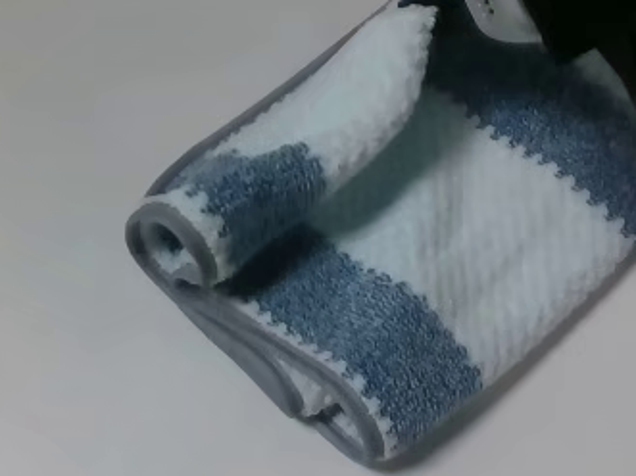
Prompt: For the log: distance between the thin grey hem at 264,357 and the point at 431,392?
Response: Estimated: 6.5cm.

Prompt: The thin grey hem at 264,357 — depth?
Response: Close to 45.2cm.

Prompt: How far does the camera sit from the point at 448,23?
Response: That's 49.8cm.

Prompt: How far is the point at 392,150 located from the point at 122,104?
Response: I get 14.6cm.

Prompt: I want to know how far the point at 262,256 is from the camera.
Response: It's 45.5cm away.

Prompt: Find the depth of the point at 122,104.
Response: 54.7cm from the camera.

